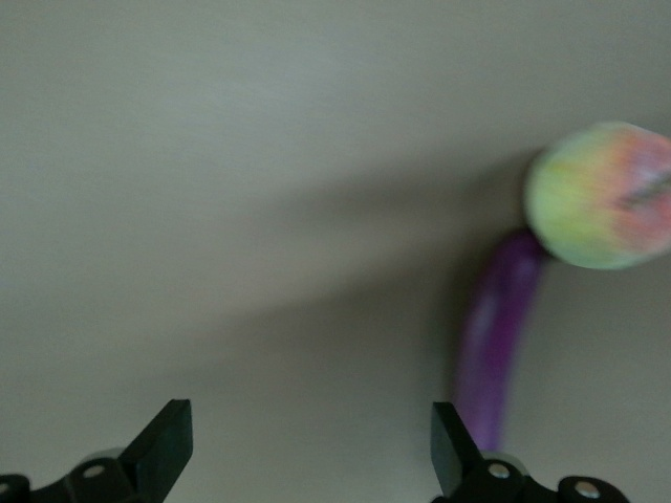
How far does the arm still need to advance before the fingertips are even with the eggplant at (494, 346)?
a. 9.8 cm b. 15.3 cm
a
In a straight line, how far is the peach at (603, 194) from the fingertips?
a. 17.9 cm b. 26.5 cm
a
For alignment with the eggplant at (494, 346), what lateral step should the arm take?
a. 11.1 cm right b. 11.1 cm left
a
